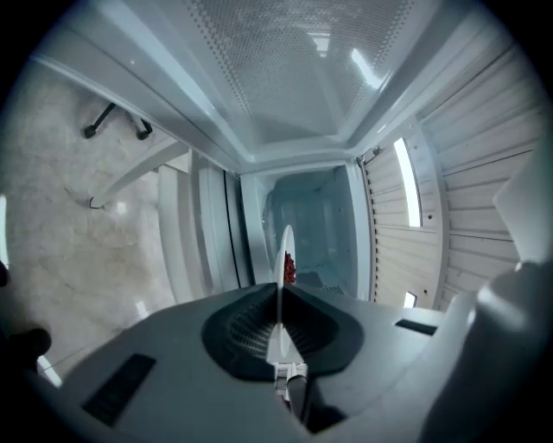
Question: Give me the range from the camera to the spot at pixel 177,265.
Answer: approximately 27.6 cm

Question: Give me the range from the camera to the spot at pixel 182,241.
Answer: approximately 30.5 cm

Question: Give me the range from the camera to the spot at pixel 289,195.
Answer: approximately 46.7 cm

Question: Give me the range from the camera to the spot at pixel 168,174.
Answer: approximately 27.2 cm

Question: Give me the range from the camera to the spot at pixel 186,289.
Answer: approximately 28.2 cm

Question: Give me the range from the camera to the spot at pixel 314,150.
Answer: approximately 17.5 cm

